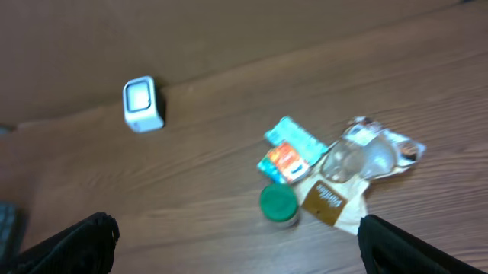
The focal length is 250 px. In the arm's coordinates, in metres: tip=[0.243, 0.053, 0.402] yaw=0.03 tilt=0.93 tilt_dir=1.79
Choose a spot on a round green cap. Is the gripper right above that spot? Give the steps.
Round green cap: at (278, 202)
Going straight down, the gripper lands at: (296, 257)
Offset right in the picture ≈ -0.017 m
Offset up in the picture ≈ 0.085 m
Picture right, in the arm's axes = (cos(yaw), sin(yaw)) = (cos(0.03), sin(0.03)) = (1.000, 0.030)
Picture up, in the arm's axes = (-sin(yaw), cos(yaw)) = (-0.030, 1.000)
Move = offset right × picture right + offset up × picture up = -0.017 × (1.000, 0.030) + 0.085 × (-0.030, 1.000) = (-0.020, 0.084) m
Target = tip + move = (0.243, 0.053) + (-0.020, 0.084) = (0.223, 0.137) m
Distance to move = √((-0.020)² + 0.084²) = 0.086 m
Lined up (within 0.02 m)? 0.086 ≥ 0.02, so no
